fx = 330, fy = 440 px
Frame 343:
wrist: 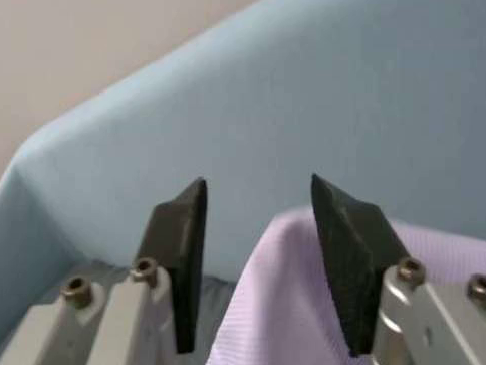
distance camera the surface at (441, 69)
357 mm

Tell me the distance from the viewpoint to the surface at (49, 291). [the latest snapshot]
1123 mm

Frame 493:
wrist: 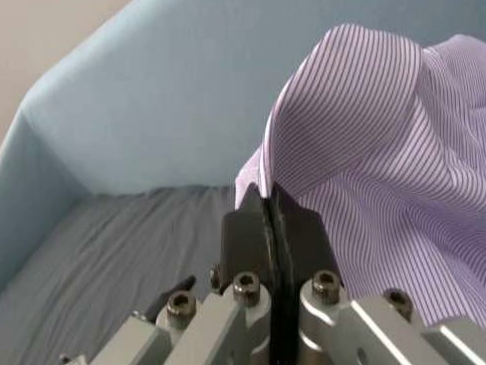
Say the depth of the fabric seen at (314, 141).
160 mm

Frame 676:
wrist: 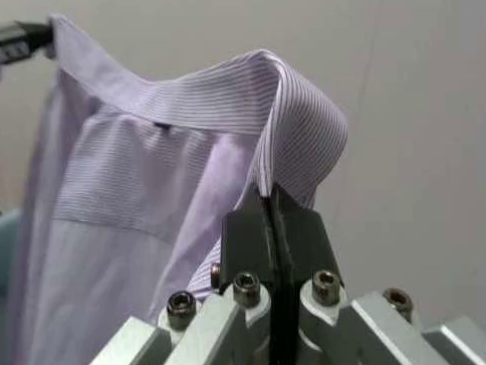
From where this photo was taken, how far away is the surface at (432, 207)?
456 mm

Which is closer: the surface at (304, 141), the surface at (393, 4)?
The surface at (304, 141)

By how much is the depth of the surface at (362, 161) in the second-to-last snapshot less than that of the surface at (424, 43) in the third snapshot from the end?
185 mm

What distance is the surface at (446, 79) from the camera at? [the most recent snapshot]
465 mm

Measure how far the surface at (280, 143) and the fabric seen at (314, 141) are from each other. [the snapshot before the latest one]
18 mm

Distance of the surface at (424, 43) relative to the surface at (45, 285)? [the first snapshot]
1269 mm

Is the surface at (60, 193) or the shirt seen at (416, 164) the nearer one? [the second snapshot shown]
The shirt seen at (416, 164)

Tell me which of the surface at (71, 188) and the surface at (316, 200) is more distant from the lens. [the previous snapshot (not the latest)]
The surface at (71, 188)

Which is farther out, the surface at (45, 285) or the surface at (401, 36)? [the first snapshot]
The surface at (45, 285)

